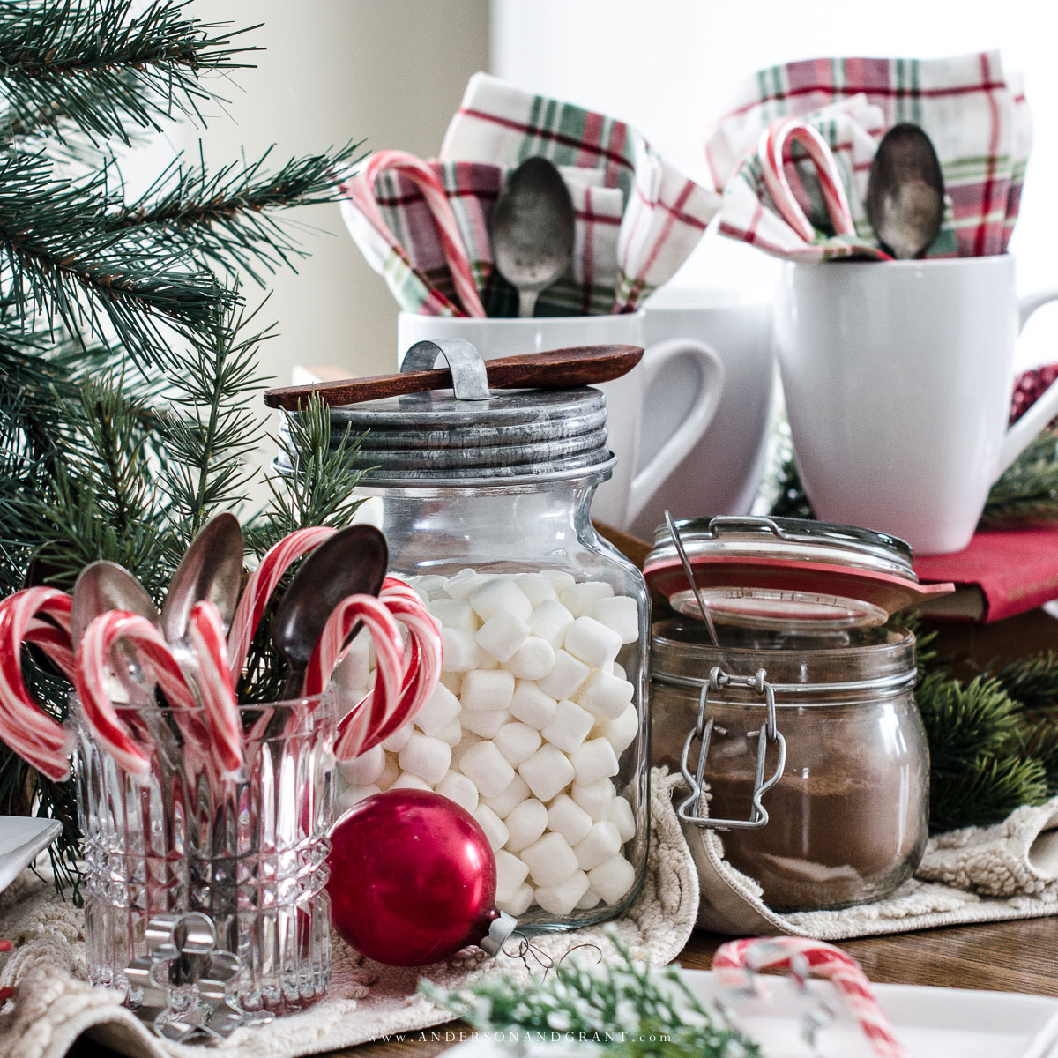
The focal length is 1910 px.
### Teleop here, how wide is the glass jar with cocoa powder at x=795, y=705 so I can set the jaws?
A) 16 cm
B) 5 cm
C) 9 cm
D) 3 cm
C

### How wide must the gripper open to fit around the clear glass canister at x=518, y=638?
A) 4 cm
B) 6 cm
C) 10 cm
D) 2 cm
C

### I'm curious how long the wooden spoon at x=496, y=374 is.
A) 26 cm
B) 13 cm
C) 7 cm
B

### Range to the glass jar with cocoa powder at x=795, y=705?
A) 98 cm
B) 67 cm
B

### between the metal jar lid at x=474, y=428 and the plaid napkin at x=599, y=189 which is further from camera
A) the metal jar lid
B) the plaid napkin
B

